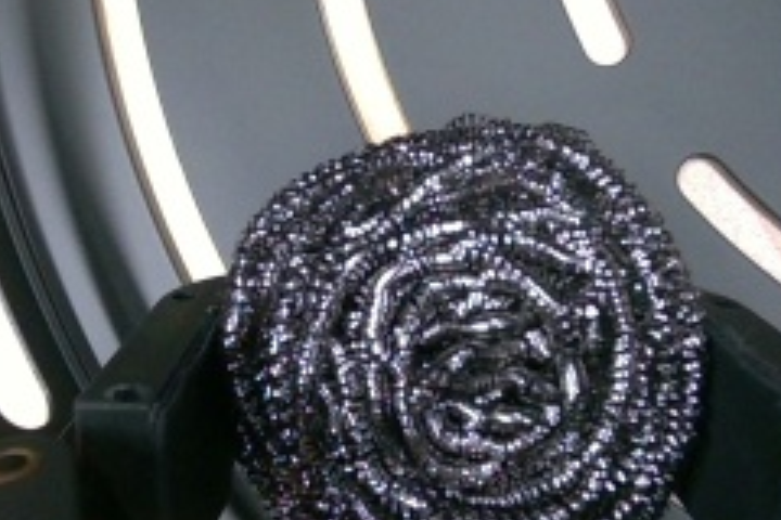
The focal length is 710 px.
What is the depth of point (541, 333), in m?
0.063
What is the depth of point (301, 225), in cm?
6.9
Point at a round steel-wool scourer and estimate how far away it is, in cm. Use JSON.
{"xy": [466, 336], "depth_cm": 6.3}
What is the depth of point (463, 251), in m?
0.064
